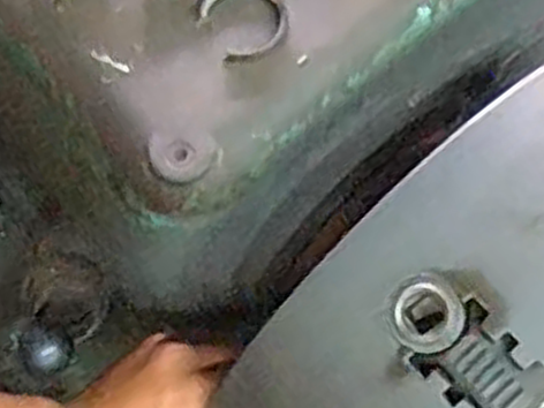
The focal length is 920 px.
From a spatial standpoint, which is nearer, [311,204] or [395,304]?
[395,304]

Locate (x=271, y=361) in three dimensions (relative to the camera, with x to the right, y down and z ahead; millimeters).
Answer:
(0, 67, 392)

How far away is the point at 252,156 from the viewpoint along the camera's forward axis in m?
0.418

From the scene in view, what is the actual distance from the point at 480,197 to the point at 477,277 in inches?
1.22

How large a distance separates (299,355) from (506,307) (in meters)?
0.087

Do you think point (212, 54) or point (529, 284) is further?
point (212, 54)

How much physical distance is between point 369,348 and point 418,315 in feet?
0.084

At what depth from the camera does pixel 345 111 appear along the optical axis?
438 mm

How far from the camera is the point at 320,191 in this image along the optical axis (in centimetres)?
45.1

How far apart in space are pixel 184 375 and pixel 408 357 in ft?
0.467

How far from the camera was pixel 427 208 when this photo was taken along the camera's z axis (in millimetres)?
366

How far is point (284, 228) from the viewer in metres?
0.456

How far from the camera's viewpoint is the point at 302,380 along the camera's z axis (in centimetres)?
38.5

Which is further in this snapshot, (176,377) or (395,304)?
(176,377)

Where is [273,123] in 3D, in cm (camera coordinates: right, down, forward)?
(0.1, -3.7, 41.8)

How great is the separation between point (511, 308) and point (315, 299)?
77 mm

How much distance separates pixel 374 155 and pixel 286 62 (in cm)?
7.0

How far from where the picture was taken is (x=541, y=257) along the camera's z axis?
354mm

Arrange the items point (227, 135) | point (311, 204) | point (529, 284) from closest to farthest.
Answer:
point (529, 284)
point (227, 135)
point (311, 204)

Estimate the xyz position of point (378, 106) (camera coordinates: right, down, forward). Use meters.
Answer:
(0.052, -0.048, 0.450)

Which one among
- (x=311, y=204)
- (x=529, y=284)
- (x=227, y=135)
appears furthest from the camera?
(x=311, y=204)

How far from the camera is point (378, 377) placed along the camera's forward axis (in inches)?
14.42

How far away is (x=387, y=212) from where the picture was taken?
0.371m
